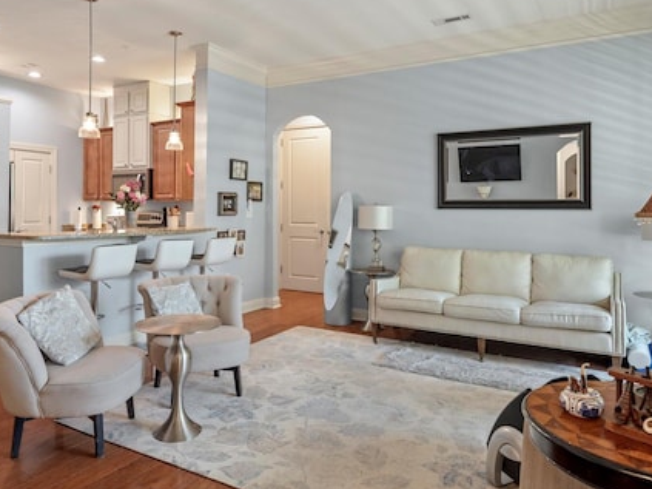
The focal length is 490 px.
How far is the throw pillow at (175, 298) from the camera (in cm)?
337.1
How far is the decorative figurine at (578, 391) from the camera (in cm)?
162.1
